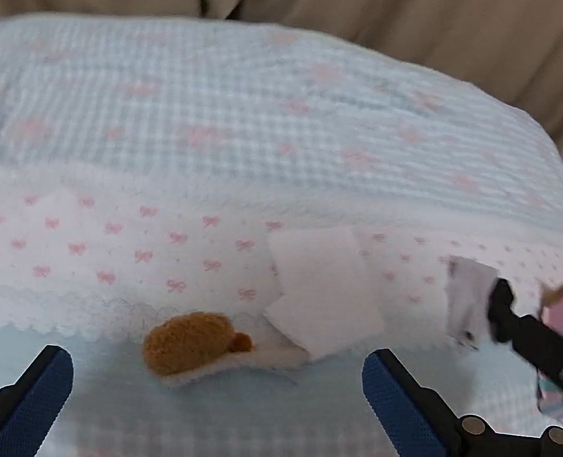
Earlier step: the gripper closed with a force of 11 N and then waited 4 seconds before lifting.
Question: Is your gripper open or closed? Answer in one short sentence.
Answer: The gripper is open.

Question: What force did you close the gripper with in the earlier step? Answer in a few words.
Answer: 11 N

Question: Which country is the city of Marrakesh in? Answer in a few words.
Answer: Morocco

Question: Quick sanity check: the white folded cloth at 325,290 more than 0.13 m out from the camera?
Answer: Yes.

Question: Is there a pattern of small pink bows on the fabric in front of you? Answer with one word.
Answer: Yes

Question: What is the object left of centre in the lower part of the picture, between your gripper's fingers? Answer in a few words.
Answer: A small brown fuzzy object

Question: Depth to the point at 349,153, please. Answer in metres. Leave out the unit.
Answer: 0.439

